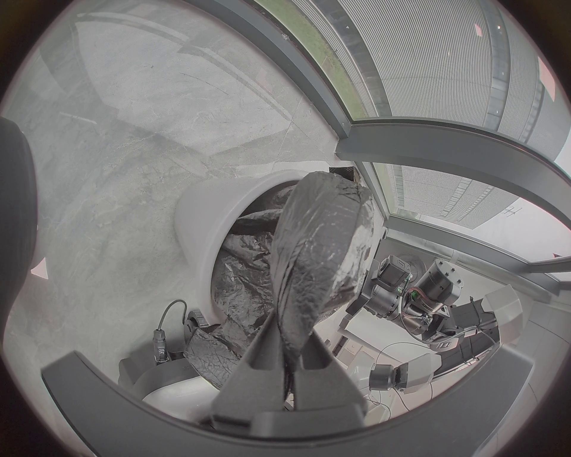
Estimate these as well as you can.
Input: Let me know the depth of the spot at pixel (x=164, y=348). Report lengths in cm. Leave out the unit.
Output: 21.8
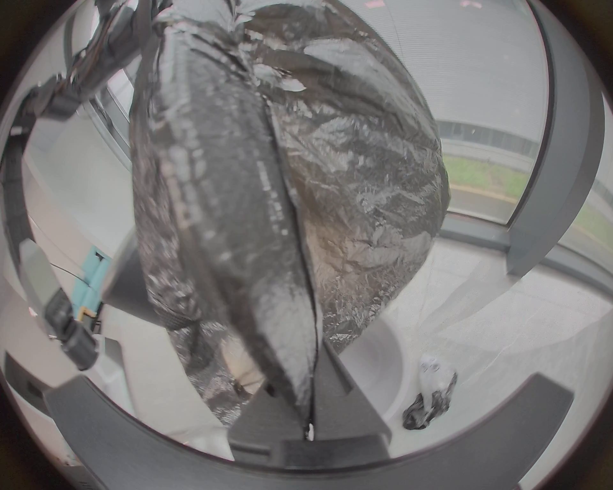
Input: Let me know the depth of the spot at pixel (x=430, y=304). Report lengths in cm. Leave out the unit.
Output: 39.8
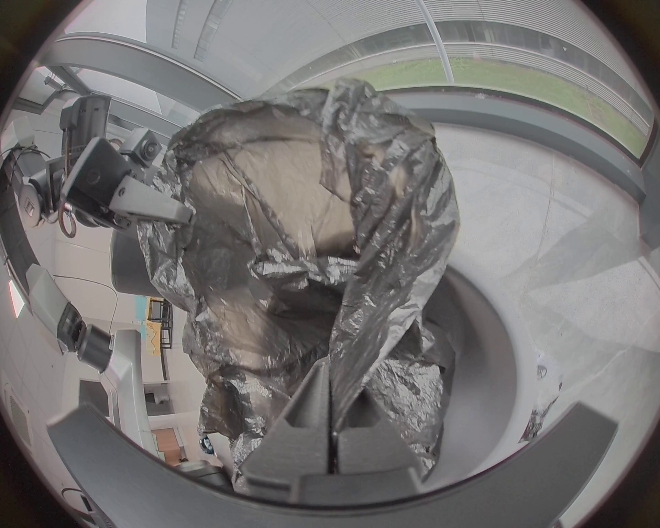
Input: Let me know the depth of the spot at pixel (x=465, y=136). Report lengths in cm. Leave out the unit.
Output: 27.9
